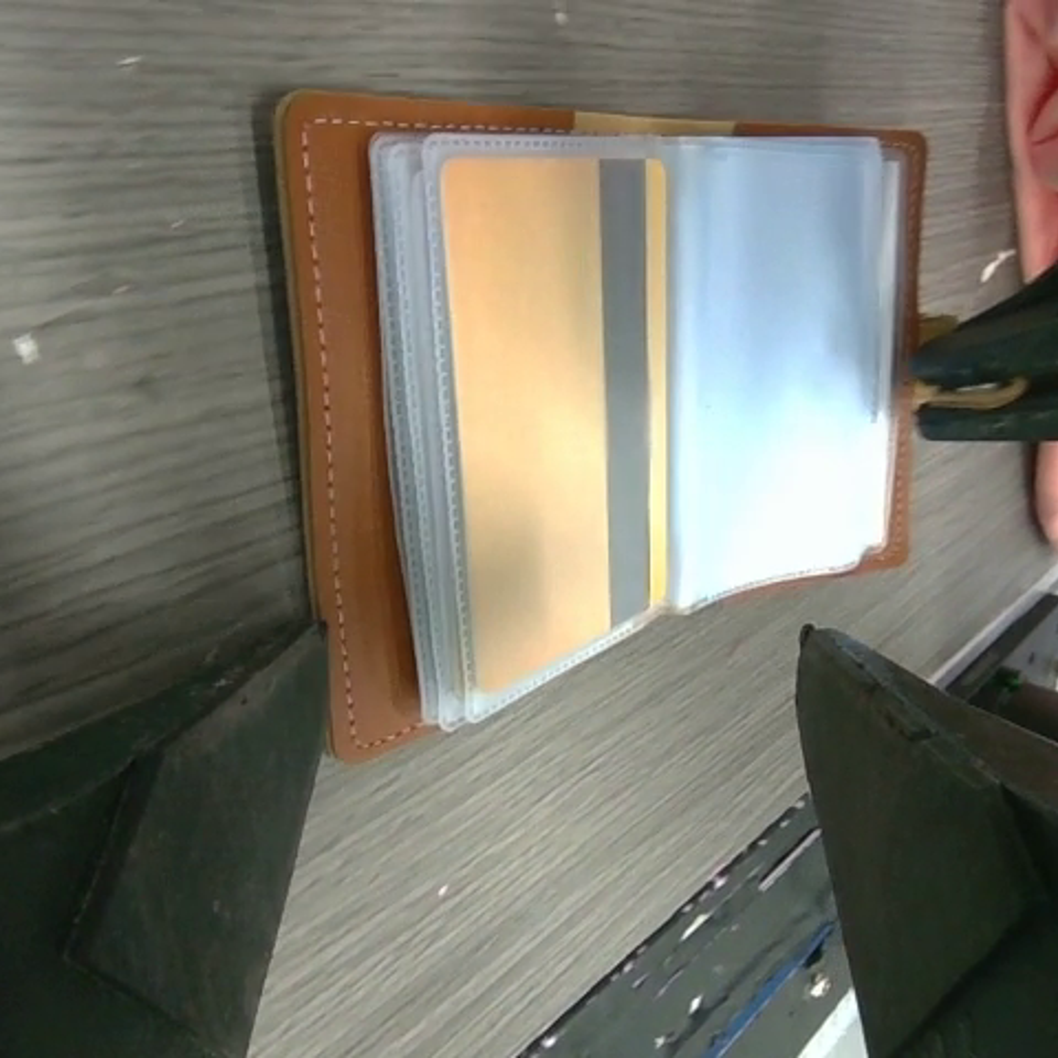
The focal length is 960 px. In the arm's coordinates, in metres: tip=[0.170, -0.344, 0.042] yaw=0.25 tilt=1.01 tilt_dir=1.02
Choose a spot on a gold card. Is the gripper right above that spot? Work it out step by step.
Gold card: pixel (532, 419)
Going straight down, the gripper lands at: (484, 625)
Error right in the image: about 0.010 m
Error up in the image: about 0.034 m
Image right, in the arm's axes = (cos(yaw), sin(yaw)) = (cos(0.25), sin(0.25)) = (0.969, 0.247)
Image up, in the arm's axes = (-sin(yaw), cos(yaw)) = (-0.247, 0.969)
Move = error right * image right + error up * image up = 0.010 * (0.969, 0.247) + 0.034 * (-0.247, 0.969) = (0.001, 0.035) m
New position = tip + move = (0.170, -0.344) + (0.001, 0.035) = (0.171, -0.309) m
Distance to move = sqrt(0.001^2 + 0.035^2) = 0.035 m
Lined up (within 0.02 m)? 0.035 >= 0.02, so no
